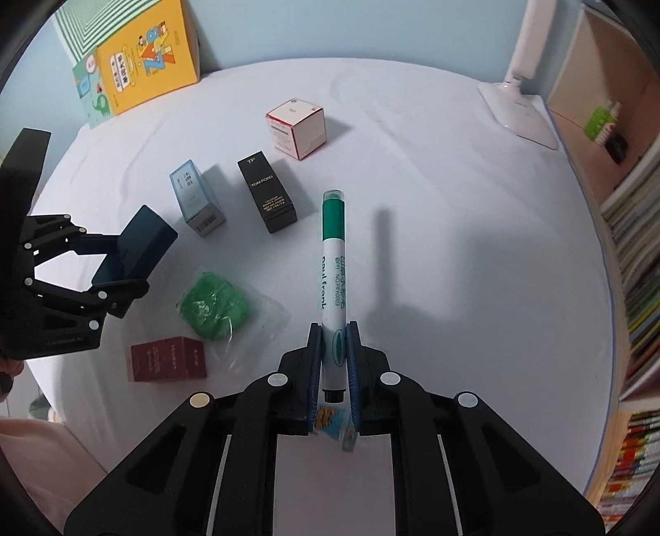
[request] Report the depth value at the spot at x=222, y=289.
[reply] 6.9 inches.
[request] What's the distance to the spot at x=264, y=171 from the camera position?
[reply] 7.9 inches.
[request] What margin of depth does the spot at x=423, y=92 have over the spot at x=230, y=373?
[reply] 4.4 inches.
[request] How much extra depth does the spot at x=490, y=138 have over the spot at x=189, y=336?
[reply] 2.3 inches.
[request] Can you tell how far the spot at x=491, y=140 is from the camera?
[reply] 9.3 inches.
